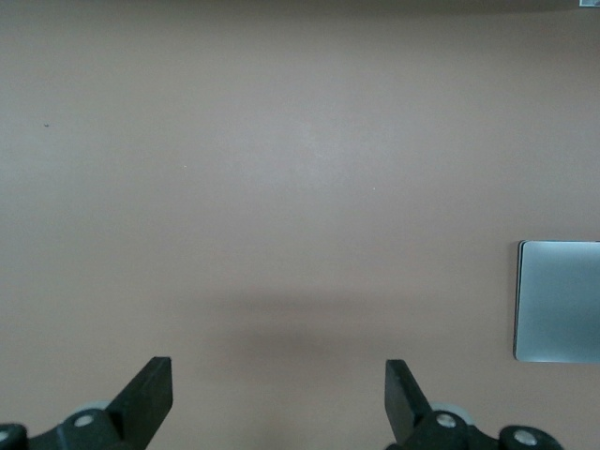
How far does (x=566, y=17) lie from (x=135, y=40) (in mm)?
729

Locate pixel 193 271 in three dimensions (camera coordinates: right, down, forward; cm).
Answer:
(-19.4, 7.5, 64.3)

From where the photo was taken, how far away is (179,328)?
649 mm

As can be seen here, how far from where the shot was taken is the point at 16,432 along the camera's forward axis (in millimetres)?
97

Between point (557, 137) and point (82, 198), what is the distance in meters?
0.832

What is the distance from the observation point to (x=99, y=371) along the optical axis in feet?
2.160

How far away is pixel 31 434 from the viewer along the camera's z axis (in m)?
0.666

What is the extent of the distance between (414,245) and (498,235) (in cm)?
14.4

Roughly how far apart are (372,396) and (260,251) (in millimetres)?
325

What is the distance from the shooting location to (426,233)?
2.050 feet

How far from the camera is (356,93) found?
61.7 centimetres

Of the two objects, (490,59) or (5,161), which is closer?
(490,59)

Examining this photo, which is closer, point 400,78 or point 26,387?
point 400,78

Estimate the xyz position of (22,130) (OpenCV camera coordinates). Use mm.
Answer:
(-499, -175, 642)

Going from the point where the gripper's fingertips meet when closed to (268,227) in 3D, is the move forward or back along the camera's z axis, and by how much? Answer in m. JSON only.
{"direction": "forward", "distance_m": 0.470}

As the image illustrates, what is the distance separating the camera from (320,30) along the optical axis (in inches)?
24.17

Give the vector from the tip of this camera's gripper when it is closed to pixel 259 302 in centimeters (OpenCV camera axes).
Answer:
(-6.7, 6.7, 47.7)

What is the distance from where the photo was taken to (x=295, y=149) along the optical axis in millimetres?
626

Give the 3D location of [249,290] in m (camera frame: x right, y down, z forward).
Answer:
(-0.093, 0.107, 0.641)

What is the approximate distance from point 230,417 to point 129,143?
20.52 inches

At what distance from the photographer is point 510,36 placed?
603 millimetres

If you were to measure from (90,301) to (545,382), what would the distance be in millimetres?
820

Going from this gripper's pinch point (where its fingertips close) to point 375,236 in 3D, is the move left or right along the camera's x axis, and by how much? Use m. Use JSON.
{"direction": "right", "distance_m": 0.136}

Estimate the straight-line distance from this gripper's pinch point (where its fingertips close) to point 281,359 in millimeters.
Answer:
510
